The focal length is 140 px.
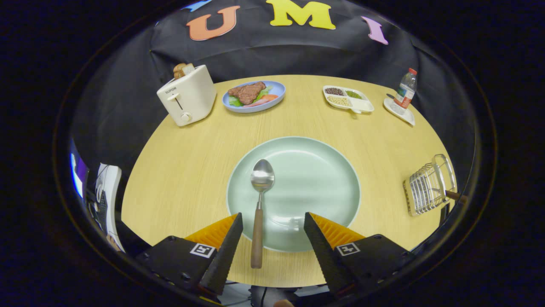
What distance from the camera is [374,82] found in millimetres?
598

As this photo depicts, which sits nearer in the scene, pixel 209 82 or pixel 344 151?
pixel 344 151

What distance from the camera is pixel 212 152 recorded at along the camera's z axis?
0.285 m

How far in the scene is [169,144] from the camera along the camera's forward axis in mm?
320

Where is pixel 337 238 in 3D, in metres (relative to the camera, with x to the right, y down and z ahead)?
(0.048, 0.075, 0.083)

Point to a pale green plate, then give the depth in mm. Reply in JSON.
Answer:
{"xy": [315, 179], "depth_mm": 220}

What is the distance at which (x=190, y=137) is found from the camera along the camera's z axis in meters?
0.326

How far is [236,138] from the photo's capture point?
0.999 feet

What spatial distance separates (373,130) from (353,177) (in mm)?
201

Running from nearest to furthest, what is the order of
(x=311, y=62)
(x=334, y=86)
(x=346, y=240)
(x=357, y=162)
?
(x=346, y=240)
(x=357, y=162)
(x=334, y=86)
(x=311, y=62)

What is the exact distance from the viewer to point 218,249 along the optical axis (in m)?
0.068

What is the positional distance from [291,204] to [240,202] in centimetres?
7.9

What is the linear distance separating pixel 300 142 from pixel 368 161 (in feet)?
0.503

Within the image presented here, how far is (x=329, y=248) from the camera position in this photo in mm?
71

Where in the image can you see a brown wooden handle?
(454, 195)

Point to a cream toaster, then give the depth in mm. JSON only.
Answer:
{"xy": [187, 96], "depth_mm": 267}

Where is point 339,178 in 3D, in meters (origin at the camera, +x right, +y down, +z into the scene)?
(0.106, 0.041, 0.212)

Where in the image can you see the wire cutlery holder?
[428, 187]

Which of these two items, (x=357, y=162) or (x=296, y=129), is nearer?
(x=357, y=162)

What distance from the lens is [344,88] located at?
40.5 centimetres

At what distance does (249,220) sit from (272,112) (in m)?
0.302

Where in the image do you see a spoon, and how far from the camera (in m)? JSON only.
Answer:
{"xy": [259, 200], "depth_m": 0.192}

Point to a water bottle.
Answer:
(405, 89)
